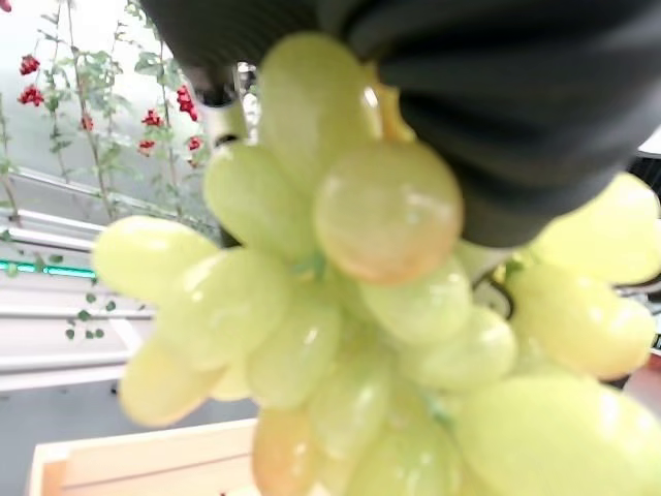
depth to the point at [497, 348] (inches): 3.2
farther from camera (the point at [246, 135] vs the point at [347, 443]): point at [246, 135]
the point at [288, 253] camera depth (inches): 3.4
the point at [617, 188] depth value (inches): 3.5
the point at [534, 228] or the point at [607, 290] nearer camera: point at [534, 228]
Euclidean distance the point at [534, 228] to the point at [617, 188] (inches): 1.8
